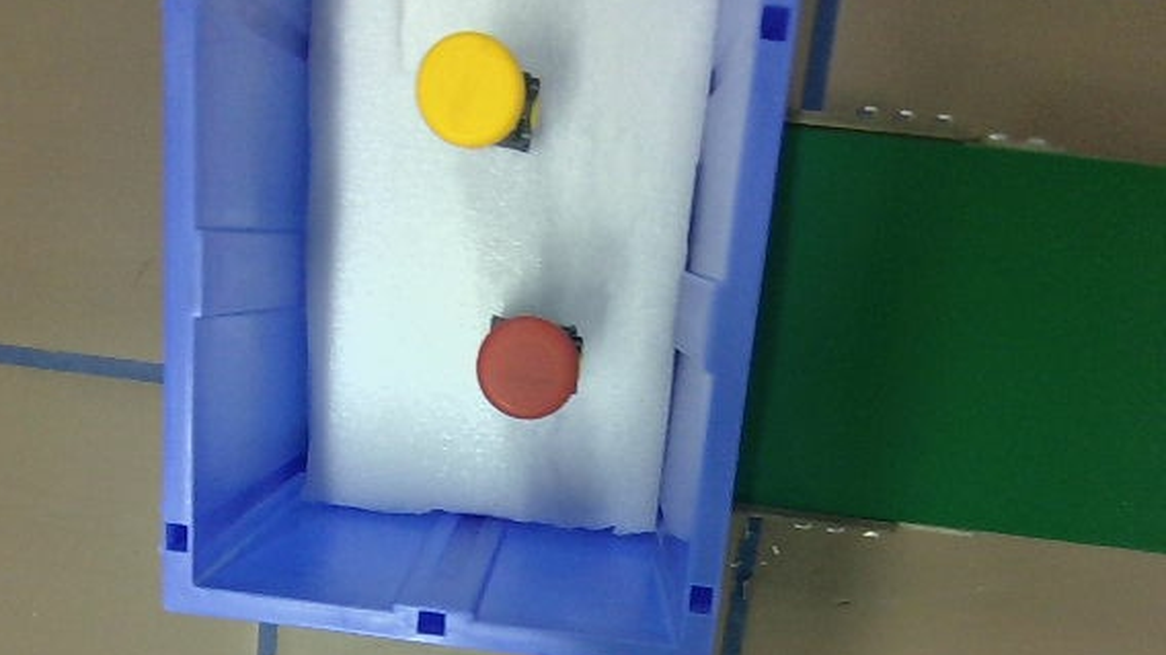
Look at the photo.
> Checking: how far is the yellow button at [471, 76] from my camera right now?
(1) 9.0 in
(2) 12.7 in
(2)
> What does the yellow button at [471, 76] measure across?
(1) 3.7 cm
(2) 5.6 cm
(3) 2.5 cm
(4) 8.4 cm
(1)
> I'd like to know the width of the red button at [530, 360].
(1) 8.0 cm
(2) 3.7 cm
(2)
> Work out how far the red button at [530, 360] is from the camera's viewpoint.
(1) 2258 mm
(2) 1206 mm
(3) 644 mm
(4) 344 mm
(4)
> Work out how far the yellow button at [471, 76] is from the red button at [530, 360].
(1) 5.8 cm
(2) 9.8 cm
(2)
